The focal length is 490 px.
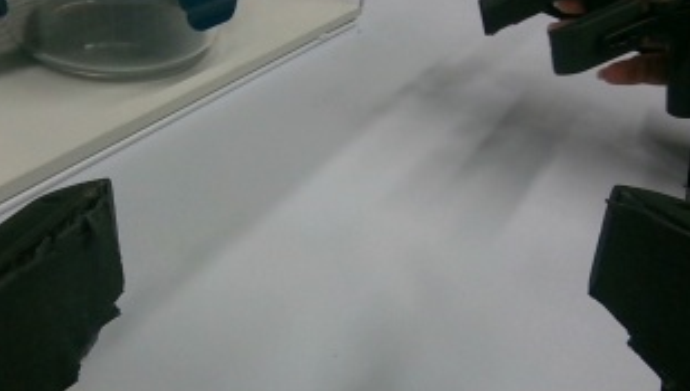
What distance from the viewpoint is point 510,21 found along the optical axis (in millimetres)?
301

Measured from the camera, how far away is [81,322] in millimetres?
79

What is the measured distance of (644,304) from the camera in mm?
80

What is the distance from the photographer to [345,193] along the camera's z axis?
0.260m

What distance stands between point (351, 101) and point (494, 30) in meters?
0.099

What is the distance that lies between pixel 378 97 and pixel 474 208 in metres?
0.108

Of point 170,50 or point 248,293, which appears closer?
point 248,293

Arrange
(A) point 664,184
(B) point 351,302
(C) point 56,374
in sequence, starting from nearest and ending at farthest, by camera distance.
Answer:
(C) point 56,374 → (B) point 351,302 → (A) point 664,184

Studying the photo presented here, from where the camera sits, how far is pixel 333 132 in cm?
29.5

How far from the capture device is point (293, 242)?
0.228 meters

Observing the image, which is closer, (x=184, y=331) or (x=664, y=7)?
(x=184, y=331)

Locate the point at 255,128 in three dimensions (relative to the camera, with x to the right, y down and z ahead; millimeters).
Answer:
(-53, -40, 282)

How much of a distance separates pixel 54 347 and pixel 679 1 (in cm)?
26.4

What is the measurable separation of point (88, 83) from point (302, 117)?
0.125 metres

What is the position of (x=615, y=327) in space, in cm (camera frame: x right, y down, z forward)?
(12.5, 6.1, 23.5)

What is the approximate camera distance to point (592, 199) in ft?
0.992

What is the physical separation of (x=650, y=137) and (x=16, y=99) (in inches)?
16.40

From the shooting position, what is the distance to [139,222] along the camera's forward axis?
0.708 ft

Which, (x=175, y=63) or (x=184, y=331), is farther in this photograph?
(x=175, y=63)

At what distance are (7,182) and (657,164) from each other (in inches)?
15.30

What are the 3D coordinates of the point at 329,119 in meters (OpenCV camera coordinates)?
(-0.011, -0.048, 0.304)

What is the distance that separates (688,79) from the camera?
29.9 cm

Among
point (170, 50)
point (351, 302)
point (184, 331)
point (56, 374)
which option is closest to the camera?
point (56, 374)
